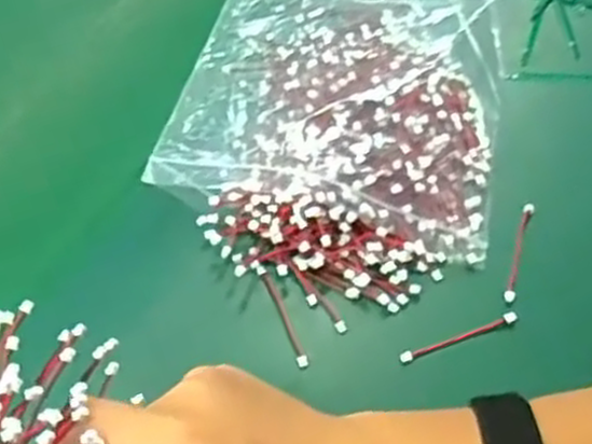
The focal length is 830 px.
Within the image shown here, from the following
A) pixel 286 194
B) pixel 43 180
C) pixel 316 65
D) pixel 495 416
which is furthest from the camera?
pixel 43 180

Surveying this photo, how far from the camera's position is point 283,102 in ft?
1.512

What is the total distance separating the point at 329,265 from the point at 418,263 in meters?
0.045

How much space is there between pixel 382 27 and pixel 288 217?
147mm

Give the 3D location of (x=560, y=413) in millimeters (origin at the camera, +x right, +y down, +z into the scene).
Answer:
(99, 72, 310)

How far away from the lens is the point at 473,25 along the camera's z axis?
0.492m

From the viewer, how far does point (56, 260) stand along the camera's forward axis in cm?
116.2

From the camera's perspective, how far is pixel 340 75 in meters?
0.459

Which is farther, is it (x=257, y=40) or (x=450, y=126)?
(x=257, y=40)

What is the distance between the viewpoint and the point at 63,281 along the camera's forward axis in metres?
1.177

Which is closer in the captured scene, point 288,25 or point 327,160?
point 327,160

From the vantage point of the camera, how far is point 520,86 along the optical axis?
0.471 meters

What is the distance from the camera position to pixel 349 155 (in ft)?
1.365

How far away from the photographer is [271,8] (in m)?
0.510

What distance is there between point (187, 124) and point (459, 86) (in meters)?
0.151

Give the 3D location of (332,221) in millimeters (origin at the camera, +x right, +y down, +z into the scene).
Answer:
(18, 0, 401)

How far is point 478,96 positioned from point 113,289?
0.829 metres

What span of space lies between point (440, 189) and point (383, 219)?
0.037 meters

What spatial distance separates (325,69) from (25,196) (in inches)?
29.55

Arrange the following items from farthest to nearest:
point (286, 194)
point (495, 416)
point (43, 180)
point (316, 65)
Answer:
point (43, 180)
point (316, 65)
point (286, 194)
point (495, 416)

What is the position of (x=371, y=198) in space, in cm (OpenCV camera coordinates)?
(3.7, -1.1, 40.8)

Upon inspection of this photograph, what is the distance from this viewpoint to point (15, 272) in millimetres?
1123

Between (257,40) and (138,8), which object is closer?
(257,40)
